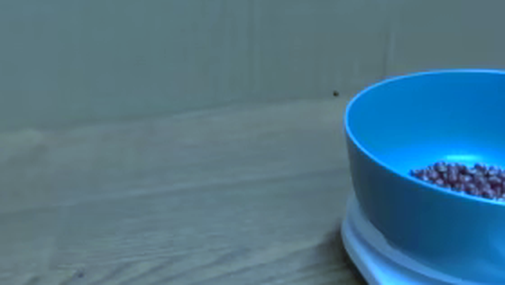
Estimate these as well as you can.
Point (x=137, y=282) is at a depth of 37.1 cm.
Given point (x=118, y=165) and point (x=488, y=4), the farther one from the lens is point (x=488, y=4).
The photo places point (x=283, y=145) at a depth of 55.0 cm.
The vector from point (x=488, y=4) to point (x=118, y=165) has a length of 42.3 cm.
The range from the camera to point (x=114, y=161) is 52.4 cm.
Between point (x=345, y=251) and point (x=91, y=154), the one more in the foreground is point (x=345, y=251).
